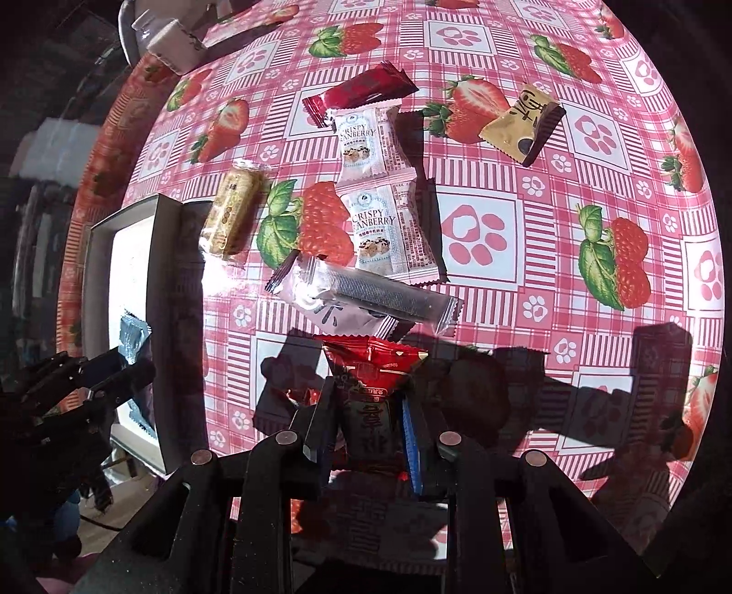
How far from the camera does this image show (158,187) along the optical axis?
28.7cm

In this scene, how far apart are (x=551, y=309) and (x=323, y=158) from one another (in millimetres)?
219

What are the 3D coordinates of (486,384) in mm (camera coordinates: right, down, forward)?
(83, 52, 183)

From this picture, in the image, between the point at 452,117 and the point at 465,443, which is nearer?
the point at 465,443

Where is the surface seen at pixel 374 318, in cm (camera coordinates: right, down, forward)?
(0.5, 0.5, 19.5)

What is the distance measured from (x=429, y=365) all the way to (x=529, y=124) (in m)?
0.207

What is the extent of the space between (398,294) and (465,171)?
109mm

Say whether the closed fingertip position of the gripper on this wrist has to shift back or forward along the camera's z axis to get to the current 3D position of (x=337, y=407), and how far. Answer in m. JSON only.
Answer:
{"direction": "back", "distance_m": 0.028}

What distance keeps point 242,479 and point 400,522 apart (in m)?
0.201

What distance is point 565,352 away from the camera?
16.7 cm

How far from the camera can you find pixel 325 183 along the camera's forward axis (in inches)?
8.57

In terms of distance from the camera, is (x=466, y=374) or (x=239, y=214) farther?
(x=239, y=214)

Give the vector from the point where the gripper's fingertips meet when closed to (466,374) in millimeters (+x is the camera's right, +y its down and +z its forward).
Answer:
(68, 8, 58)

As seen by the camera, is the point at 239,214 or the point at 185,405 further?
the point at 185,405

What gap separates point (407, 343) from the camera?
0.198 metres

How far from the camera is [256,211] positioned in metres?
0.234

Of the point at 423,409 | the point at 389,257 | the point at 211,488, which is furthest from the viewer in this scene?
the point at 389,257

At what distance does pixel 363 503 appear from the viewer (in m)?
0.205

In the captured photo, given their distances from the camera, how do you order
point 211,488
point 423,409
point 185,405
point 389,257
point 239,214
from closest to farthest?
1. point 211,488
2. point 423,409
3. point 389,257
4. point 239,214
5. point 185,405

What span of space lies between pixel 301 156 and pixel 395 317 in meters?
0.168

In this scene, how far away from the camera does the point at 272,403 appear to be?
22.8 centimetres

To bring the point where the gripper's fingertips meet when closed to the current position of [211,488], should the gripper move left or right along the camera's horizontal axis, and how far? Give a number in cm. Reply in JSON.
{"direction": "left", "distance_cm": 4.2}

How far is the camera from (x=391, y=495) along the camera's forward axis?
0.652 ft

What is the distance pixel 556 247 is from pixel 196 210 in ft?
1.129

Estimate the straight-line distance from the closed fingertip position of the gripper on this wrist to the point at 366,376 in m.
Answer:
0.025

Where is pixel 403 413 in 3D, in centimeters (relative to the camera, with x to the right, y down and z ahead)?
(1.3, 3.8, 9.9)

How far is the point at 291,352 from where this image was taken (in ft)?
0.732
